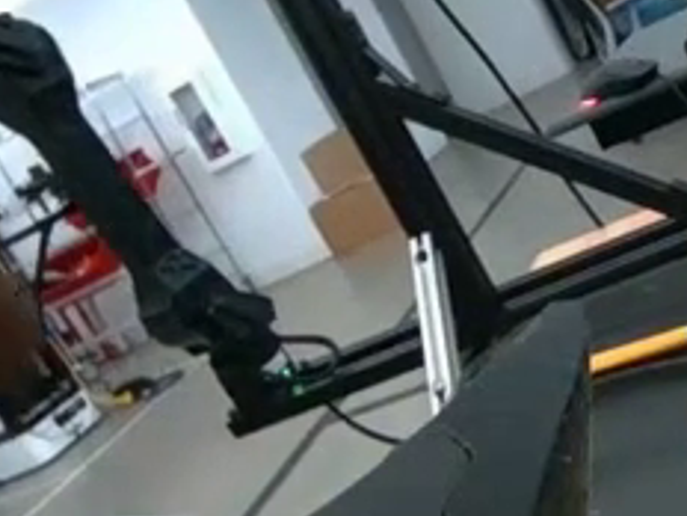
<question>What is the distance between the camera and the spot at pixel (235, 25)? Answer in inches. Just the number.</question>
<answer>215</answer>
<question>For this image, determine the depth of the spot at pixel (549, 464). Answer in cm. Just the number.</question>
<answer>7</answer>
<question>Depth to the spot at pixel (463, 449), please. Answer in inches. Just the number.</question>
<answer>3</answer>
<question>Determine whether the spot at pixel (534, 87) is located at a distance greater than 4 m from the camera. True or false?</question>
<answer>True</answer>
